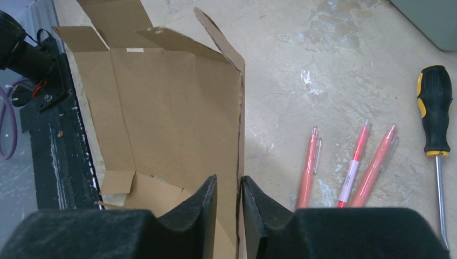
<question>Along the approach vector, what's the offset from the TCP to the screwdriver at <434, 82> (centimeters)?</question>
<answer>around 12.8cm</answer>
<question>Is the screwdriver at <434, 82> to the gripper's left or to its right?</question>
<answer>right</answer>
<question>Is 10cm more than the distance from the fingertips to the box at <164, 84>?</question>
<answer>no</answer>
